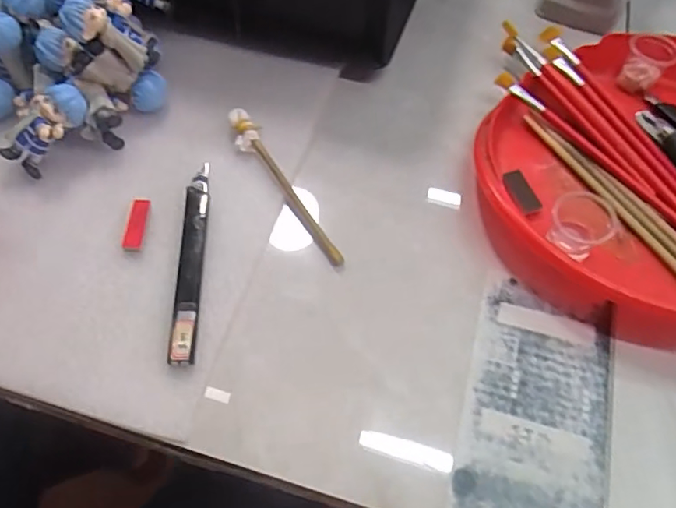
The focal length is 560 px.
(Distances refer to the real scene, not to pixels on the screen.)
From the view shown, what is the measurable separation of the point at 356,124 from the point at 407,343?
0.179 m

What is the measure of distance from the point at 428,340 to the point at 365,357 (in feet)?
0.131

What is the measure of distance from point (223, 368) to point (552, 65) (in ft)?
1.088

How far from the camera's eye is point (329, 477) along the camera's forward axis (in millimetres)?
293

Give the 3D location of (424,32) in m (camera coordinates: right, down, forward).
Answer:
(0.076, -0.196, 0.499)

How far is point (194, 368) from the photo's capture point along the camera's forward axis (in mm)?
316

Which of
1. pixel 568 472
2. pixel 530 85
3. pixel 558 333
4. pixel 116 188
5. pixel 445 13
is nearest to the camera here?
pixel 568 472

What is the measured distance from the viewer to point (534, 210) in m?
0.381

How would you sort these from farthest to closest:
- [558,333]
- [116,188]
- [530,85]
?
1. [530,85]
2. [116,188]
3. [558,333]

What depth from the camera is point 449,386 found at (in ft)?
1.048

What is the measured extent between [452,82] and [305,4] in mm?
132

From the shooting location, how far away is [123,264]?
35.4cm

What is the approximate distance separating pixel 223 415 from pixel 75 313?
0.362 ft

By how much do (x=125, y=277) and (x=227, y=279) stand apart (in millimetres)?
63

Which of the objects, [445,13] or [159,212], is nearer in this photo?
[159,212]

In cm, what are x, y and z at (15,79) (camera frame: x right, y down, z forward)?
(-23.3, -12.6, 40.6)

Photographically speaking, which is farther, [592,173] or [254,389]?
[592,173]

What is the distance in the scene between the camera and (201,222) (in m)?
0.362

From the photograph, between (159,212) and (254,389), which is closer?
(254,389)

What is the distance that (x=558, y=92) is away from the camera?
427mm

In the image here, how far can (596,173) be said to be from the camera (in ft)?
1.310

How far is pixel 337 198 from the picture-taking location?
394mm

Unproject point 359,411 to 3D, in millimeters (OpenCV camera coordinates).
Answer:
(12, 87, 311)
